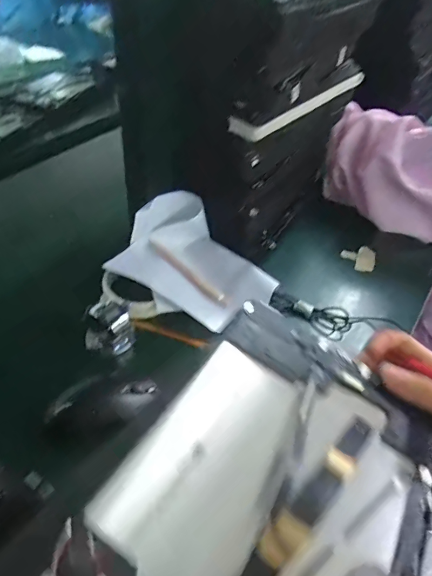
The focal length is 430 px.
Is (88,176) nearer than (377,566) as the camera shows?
No

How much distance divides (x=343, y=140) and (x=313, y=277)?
0.742 ft

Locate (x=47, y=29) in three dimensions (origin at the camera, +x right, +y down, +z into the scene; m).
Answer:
(-0.597, -0.914, 1.506)

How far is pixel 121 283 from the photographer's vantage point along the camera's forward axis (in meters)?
0.520

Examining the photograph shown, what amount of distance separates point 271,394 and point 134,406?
0.639 ft

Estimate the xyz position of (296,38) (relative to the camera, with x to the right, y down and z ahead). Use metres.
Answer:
(0.079, -0.245, 0.417)

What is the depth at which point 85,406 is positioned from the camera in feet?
1.324

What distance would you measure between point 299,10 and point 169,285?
0.317 m

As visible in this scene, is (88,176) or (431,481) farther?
(88,176)

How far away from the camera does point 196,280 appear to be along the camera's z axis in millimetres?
555

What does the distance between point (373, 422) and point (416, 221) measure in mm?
466

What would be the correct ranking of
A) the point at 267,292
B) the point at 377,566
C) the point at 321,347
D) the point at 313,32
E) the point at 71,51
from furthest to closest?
the point at 71,51 > the point at 267,292 > the point at 313,32 > the point at 321,347 > the point at 377,566

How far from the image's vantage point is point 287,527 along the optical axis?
0.606 feet

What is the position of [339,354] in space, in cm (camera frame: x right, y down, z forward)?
(8.3, 4.5, 28.6)

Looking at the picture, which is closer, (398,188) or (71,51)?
(398,188)

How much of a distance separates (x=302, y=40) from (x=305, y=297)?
0.424 m

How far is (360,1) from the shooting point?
49.9 centimetres

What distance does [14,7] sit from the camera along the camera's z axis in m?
1.444

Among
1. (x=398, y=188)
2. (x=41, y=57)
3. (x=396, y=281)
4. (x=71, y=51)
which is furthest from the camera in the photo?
(x=71, y=51)

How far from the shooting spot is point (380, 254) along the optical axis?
2.264 ft

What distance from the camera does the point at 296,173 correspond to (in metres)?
0.628

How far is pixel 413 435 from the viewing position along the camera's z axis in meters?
0.258

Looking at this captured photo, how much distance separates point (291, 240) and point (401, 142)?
8.63 inches
